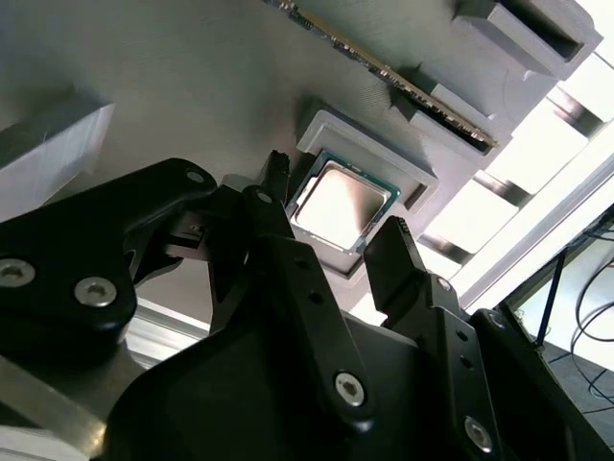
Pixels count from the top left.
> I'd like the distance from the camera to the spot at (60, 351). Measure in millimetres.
That's 61 mm.
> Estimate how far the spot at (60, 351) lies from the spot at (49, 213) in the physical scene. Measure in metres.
About 0.031 m.
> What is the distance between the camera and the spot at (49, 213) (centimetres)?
Approximately 7.7 cm.
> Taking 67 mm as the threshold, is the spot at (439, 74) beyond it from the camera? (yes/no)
Yes
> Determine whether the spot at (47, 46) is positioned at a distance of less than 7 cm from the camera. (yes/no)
No
